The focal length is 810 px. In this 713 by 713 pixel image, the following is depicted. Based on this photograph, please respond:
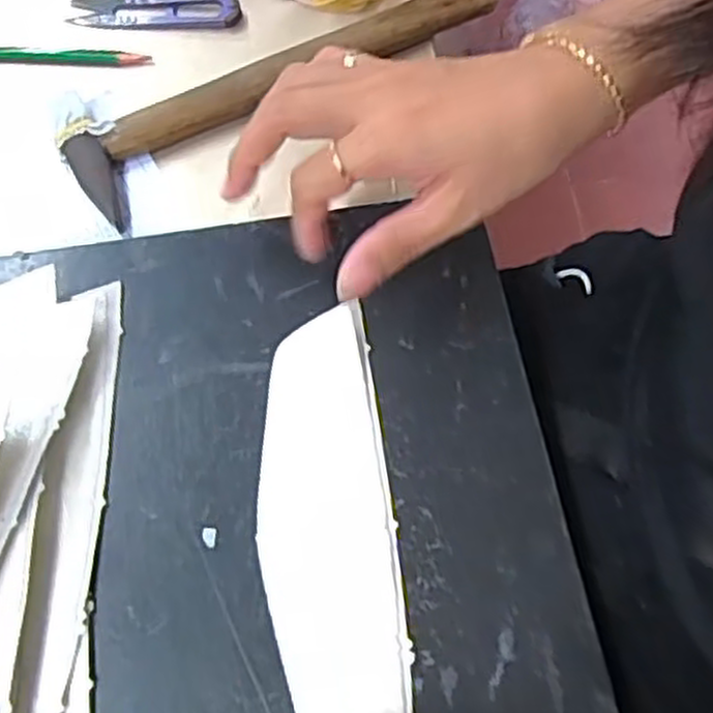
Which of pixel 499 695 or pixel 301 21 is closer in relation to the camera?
pixel 499 695

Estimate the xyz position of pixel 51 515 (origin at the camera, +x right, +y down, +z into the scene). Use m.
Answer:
(-0.124, 0.064, 0.326)

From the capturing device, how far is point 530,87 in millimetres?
320

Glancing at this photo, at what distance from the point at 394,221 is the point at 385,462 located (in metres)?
0.105

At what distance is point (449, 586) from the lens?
0.347 meters

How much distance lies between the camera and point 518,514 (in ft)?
1.169

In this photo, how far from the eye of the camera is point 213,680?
0.329 meters

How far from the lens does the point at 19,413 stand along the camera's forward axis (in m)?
0.326

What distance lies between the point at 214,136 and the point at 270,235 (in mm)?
79

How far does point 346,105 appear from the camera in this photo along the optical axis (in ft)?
1.034

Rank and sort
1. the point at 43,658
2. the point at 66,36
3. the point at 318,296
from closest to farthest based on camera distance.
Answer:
the point at 43,658
the point at 318,296
the point at 66,36

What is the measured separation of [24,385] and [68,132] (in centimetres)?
14.3

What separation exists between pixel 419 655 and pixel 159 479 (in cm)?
12.5

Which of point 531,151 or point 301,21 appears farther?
point 301,21

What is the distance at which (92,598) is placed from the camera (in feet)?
1.081

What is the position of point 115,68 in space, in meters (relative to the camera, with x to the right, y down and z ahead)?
(-0.136, -0.163, 0.431)

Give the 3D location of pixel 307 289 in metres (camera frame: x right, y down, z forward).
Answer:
(-0.023, -0.032, 0.377)

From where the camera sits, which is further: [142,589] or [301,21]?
[301,21]

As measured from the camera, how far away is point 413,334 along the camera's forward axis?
0.375 m

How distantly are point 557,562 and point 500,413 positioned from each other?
2.47 inches

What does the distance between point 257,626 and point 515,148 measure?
215mm

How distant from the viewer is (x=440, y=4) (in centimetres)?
43.6

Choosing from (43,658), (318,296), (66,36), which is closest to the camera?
(43,658)
